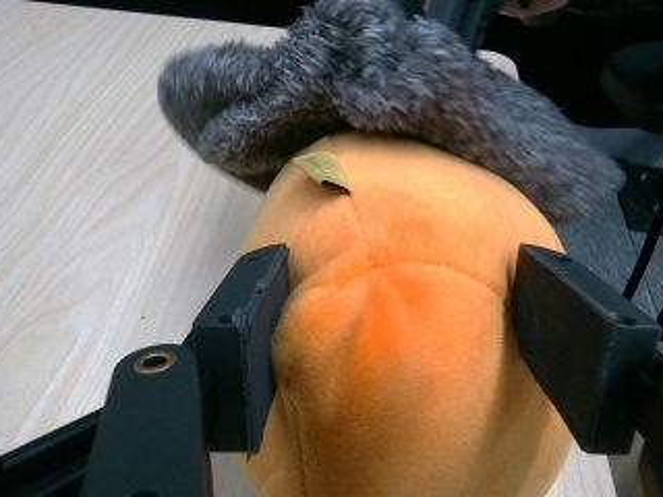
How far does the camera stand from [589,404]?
7.1 cm

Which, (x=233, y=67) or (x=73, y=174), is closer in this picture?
(x=233, y=67)

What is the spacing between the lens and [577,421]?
0.243ft

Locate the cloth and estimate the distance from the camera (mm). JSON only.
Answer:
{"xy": [390, 88], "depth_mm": 116}

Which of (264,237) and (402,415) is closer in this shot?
(402,415)

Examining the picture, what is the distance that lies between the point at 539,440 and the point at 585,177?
79 millimetres

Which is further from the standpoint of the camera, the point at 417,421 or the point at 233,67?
the point at 233,67

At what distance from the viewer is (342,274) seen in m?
0.089

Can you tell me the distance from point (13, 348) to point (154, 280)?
6.3 centimetres

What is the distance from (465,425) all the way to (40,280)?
0.727ft

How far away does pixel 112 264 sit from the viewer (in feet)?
0.773

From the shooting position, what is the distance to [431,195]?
0.353 feet

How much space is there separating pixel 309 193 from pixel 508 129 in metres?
0.059

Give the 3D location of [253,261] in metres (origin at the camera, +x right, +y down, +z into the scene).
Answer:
(-0.016, 0.003, 0.093)

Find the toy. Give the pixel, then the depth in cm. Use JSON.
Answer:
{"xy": [394, 342], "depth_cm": 8.3}

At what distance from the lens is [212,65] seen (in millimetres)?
140

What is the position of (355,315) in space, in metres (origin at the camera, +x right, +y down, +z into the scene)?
(0.005, 0.013, 0.085)

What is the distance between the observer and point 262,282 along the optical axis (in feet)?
0.277

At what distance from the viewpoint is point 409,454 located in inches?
3.24
